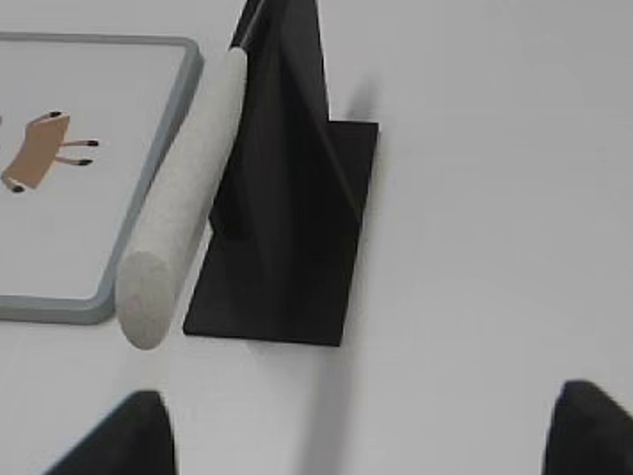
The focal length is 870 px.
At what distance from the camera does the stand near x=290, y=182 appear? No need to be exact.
42 cm.

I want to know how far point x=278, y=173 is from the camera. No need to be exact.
39 cm.

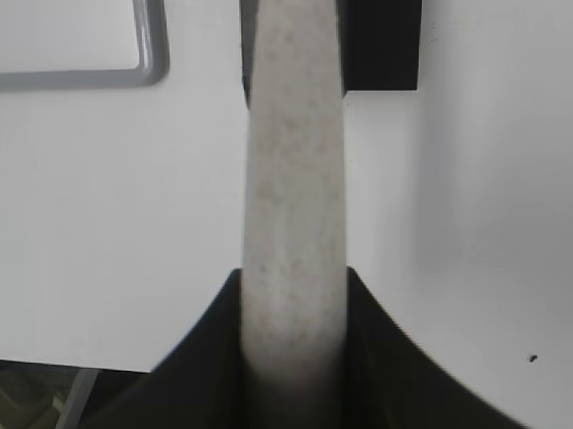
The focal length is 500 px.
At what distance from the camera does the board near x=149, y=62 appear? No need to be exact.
23 cm.

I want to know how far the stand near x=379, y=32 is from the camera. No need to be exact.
21 cm.

